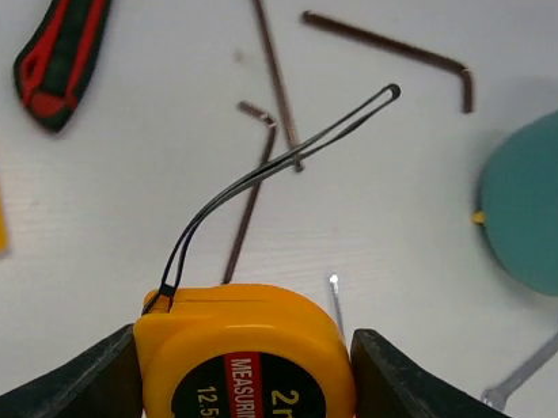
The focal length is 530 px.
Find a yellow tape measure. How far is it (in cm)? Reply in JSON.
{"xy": [247, 368], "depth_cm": 12.7}
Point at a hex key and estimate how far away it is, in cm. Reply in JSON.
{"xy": [310, 18], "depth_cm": 38.4}
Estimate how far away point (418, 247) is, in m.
0.406
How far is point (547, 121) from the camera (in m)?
0.374
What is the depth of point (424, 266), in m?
0.405
